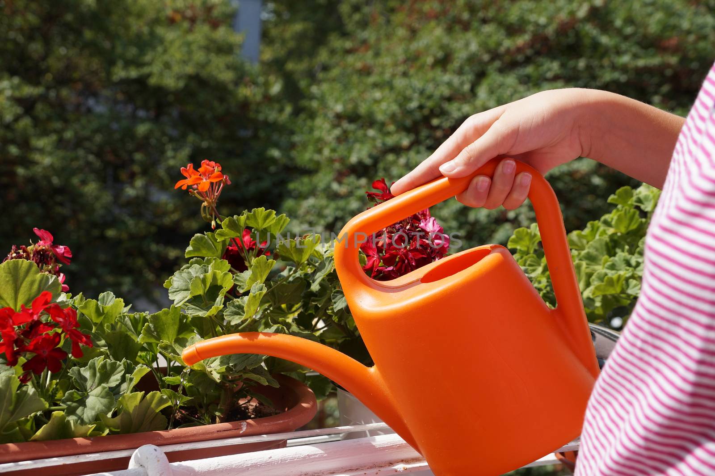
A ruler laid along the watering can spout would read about 20.0 cm.
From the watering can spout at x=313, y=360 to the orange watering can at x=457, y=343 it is 13.5 cm.
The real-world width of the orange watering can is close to 32.2 cm.
